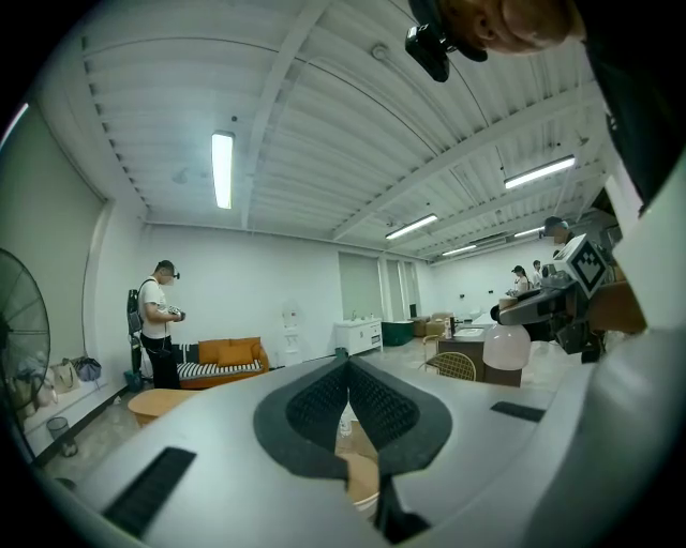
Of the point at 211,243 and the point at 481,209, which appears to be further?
the point at 481,209

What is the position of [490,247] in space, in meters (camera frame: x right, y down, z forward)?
(4.961, -1.036, 4.630)

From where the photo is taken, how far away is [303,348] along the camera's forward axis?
3.182 meters

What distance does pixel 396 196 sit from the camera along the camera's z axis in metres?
2.320

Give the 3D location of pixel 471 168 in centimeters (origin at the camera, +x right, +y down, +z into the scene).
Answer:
(182.3, -163.0, 182.8)

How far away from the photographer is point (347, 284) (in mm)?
4194

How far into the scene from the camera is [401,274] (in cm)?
549.0

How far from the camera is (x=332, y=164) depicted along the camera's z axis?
1840 millimetres

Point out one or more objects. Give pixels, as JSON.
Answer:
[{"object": "held bottle", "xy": [506, 348]}]

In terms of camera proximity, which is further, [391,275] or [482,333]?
[391,275]

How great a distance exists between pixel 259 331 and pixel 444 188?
13.834 feet

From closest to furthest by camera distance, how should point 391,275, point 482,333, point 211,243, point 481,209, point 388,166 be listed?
point 482,333, point 388,166, point 211,243, point 481,209, point 391,275

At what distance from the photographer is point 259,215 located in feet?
9.186

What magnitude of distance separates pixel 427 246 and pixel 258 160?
213.87 inches

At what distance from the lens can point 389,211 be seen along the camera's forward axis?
3.144m

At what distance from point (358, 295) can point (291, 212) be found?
103.93 inches

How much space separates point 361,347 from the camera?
343.4cm

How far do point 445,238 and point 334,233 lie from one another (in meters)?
3.586
